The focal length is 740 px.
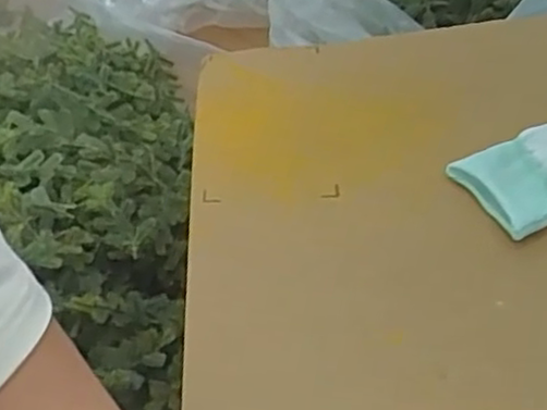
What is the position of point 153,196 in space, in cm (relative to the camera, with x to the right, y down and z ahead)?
(-13.9, -1.0, 85.3)

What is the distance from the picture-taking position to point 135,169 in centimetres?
85.2

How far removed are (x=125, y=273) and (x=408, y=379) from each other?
0.46m

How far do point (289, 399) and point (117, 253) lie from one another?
1.342 feet

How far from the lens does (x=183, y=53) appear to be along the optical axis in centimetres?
107.7

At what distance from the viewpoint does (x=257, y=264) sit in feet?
1.55

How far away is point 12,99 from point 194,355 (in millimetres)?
617

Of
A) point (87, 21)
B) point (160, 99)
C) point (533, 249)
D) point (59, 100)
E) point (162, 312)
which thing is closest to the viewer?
point (533, 249)

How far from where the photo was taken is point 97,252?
2.520 feet

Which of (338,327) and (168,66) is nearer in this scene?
(338,327)

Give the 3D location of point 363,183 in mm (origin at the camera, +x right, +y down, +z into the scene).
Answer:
(63, -15, 512)

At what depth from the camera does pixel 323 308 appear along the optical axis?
44.9 cm

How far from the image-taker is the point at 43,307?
0.34 meters

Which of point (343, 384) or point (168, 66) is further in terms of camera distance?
point (168, 66)

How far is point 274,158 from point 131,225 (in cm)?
28.6

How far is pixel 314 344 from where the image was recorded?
0.43 metres

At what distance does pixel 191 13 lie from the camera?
1270 millimetres

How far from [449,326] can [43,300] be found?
231mm

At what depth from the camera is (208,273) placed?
0.47 metres

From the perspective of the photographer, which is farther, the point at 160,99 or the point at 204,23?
the point at 204,23

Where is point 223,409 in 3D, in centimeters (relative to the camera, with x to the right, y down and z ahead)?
(-2.7, 11.1, 40.5)

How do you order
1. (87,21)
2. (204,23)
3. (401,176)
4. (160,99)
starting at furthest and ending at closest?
(204,23) → (87,21) → (160,99) → (401,176)

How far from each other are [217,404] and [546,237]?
234 mm
